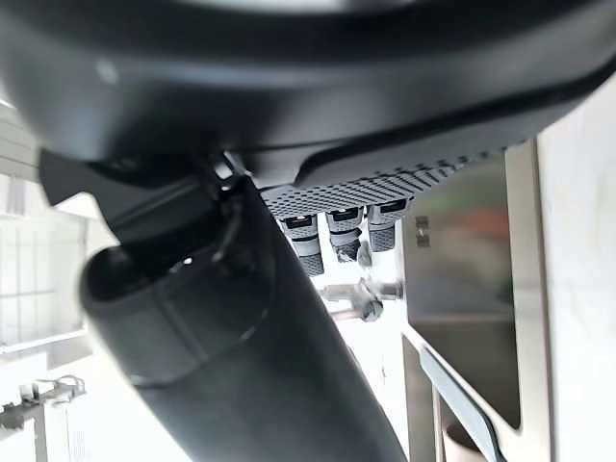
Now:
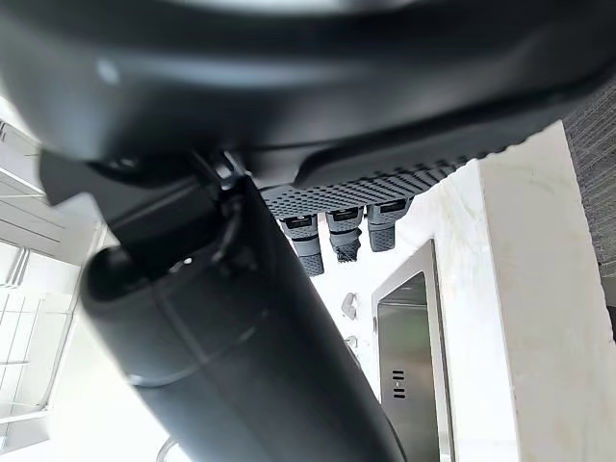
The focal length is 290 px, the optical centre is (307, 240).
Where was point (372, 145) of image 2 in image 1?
on the gripper
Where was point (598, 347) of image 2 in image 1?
out of view
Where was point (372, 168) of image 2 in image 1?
on the gripper
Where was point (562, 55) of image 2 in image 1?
on the gripper
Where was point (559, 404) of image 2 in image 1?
out of view
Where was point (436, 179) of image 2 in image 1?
on the gripper
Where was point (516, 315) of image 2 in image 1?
out of view
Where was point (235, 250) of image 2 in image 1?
on the gripper
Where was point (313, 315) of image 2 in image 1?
on the gripper
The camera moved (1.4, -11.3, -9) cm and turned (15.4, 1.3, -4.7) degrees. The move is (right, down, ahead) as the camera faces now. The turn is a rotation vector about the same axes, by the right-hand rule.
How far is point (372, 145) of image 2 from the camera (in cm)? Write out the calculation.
Same point in image 1: it moves with the camera, so can't triangulate
Estimated depth: about 6.3 cm
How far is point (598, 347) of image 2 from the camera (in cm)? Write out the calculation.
Same point in image 1: out of view, so can't triangulate
Estimated depth: about 19.0 cm
